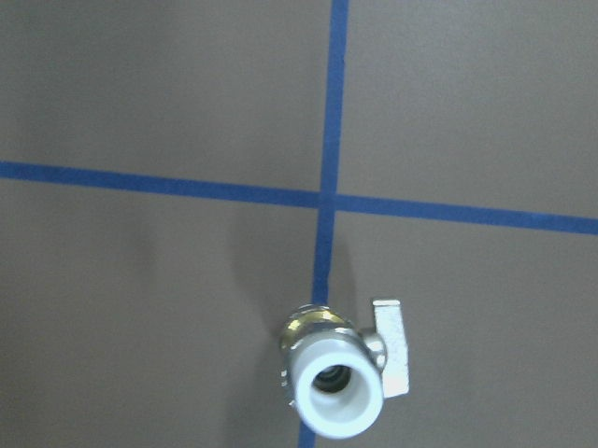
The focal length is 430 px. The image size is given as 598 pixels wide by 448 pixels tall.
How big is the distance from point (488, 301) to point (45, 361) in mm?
263

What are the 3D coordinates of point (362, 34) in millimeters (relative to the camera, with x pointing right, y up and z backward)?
(37, 112, -253)

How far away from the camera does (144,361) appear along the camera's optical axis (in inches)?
9.97

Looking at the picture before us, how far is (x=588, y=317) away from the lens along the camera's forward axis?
0.854 feet

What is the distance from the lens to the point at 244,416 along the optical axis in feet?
0.84

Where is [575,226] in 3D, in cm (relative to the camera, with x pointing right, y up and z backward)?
(16.5, 0.0, -25.9)

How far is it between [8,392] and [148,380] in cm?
8.1

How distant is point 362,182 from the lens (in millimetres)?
255

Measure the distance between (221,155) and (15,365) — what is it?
172mm

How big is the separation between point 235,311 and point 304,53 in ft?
0.51

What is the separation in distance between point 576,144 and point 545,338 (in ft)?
0.39

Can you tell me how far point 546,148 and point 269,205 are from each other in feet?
0.55

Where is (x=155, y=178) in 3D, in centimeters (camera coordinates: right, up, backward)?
(-8.3, 2.7, -25.1)

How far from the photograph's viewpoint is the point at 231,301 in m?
0.25

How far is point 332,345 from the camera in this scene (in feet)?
0.56

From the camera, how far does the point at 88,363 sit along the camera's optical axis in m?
0.25

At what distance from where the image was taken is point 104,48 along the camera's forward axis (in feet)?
0.82

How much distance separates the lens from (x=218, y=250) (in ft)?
0.83
